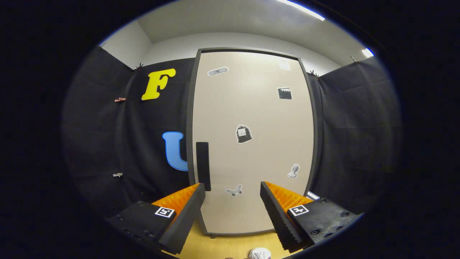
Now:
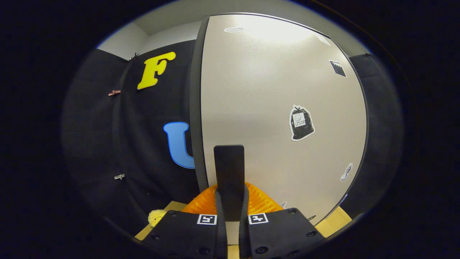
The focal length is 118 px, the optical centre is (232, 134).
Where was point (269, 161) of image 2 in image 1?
[225, 154]
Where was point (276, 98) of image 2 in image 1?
[230, 121]
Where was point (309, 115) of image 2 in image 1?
[248, 130]
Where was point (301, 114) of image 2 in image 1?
[243, 129]
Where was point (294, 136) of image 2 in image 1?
[239, 141]
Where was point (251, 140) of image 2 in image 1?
[216, 142]
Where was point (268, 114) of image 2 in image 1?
[225, 129]
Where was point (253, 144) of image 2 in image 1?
[216, 145]
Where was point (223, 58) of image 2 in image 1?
[205, 96]
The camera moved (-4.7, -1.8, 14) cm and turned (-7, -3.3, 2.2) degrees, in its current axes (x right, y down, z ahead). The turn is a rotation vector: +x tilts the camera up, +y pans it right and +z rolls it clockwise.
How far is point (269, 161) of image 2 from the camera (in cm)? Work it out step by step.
In image 1: (225, 154)
Lens distortion: too large to triangulate
Depth ≈ 14.9 cm
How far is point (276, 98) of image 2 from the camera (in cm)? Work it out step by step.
In image 1: (230, 121)
Lens distortion: too large to triangulate
Depth ≈ 14.1 cm
